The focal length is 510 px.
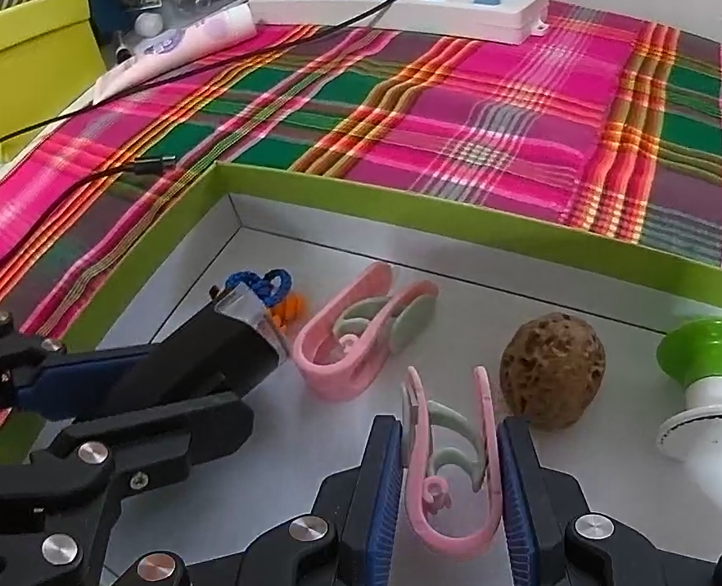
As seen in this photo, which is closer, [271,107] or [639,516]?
[639,516]

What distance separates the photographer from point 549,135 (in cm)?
22.5

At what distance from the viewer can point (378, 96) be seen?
270 mm

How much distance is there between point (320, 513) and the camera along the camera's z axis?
8.6 centimetres

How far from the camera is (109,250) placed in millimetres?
229

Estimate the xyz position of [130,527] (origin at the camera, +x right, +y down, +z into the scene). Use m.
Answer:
(-0.076, 0.072, 0.136)

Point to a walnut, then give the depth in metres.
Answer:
[554,371], 0.121 metres

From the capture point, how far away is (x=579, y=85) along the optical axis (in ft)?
0.846

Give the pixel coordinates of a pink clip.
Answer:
[452,485]

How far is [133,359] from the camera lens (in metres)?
0.134

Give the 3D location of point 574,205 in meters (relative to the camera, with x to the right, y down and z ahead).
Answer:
(0.086, -0.037, 0.191)

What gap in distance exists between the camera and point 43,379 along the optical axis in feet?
0.382

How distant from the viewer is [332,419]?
0.149 meters

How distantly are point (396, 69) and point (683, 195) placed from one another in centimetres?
18.6

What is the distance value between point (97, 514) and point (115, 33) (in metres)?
0.572

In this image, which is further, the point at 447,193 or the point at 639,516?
the point at 447,193

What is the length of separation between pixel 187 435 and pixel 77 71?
0.427 m

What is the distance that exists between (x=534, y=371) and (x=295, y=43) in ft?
1.062

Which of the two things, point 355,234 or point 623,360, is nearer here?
point 623,360
